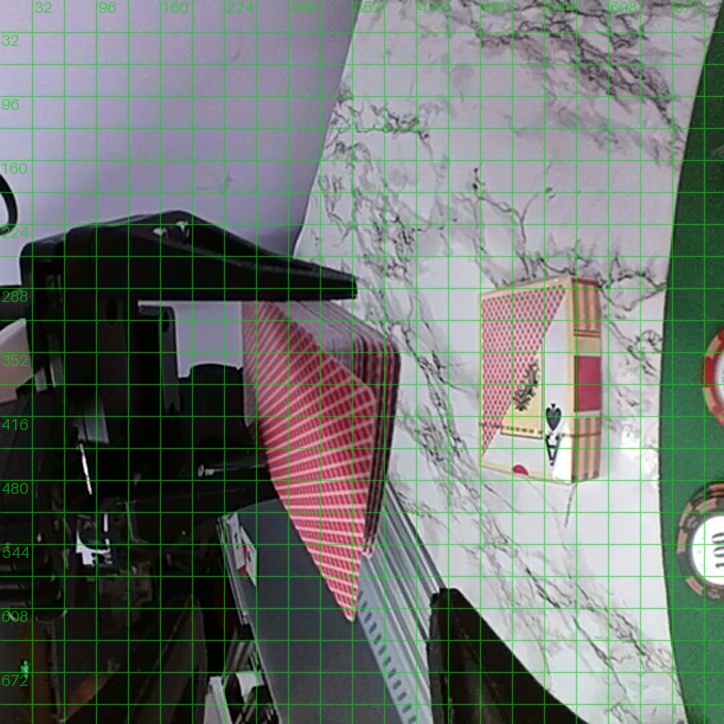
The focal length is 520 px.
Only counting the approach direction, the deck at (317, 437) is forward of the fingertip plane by 4.7 cm.
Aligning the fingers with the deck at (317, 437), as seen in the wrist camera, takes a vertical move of 1.2 cm up.
